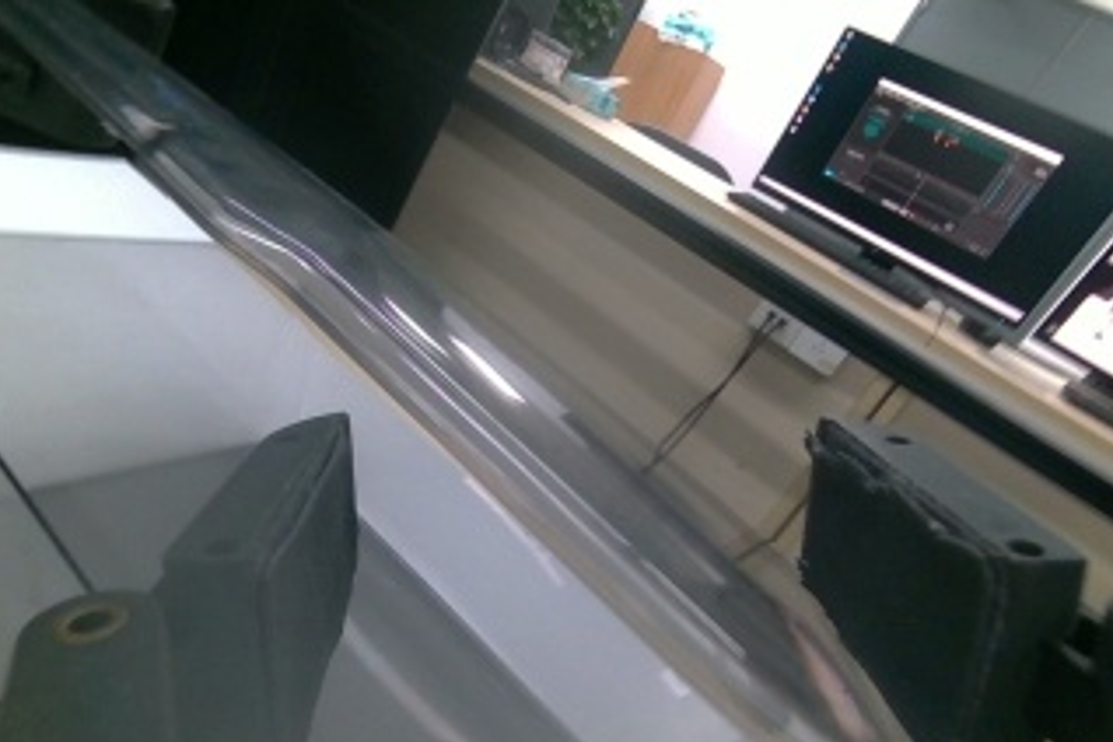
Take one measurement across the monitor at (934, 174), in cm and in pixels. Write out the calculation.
True size ~ 60.3 cm
Edge pixels: (796, 112), (1092, 247)
Apparent size = sqrt((1092 - 796)**2 + (247 - 112)**2) = 325 px
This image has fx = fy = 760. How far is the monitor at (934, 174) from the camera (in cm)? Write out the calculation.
Depth = focal length * true size / apparent size = 760 * 60.3 / 325 = 141.0 cm
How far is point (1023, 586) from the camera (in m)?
0.07
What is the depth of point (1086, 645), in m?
0.07
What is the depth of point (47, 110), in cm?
16.9
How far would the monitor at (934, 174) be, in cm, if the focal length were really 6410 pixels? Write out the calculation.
Depth = focal length * true size / apparent size = 6410 * 60.3 / 325 = 1189.3 cm
